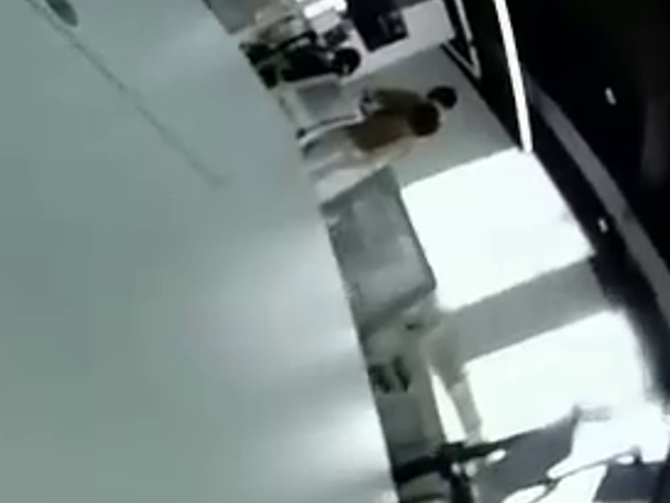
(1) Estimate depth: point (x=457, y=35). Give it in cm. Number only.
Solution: 583.4
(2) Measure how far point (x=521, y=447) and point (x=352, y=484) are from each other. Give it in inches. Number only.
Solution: 15.7
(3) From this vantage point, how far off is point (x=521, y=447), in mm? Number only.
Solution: 794
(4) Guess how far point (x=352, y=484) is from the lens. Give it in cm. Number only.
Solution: 54.1
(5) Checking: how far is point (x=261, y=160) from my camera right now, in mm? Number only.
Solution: 734
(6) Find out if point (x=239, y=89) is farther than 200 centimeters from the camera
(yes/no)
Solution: no
